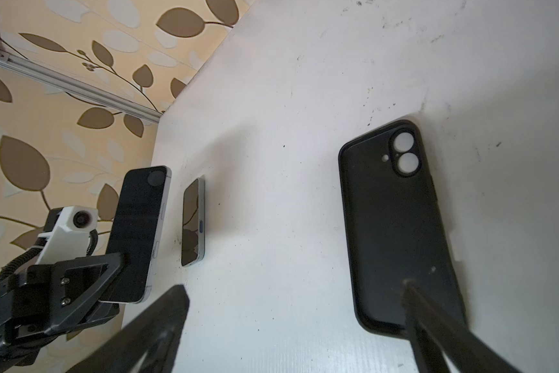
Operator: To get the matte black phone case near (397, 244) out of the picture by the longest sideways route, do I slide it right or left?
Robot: left
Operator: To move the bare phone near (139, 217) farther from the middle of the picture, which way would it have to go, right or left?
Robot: left
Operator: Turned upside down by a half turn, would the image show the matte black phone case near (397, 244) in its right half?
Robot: no
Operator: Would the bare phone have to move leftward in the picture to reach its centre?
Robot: no
